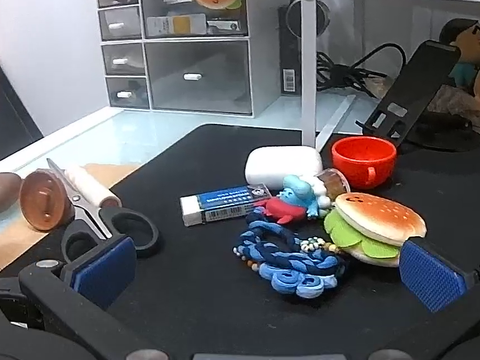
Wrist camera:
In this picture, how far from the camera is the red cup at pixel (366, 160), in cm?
Roughly 28.3 cm.
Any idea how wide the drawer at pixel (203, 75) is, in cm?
Roughly 8.6 cm.
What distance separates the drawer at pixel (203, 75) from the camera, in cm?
Roughly 48.5 cm.
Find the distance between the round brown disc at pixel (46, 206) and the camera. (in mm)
Roughly 266 mm.
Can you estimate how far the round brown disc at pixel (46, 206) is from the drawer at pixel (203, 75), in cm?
Roughly 26.6 cm.
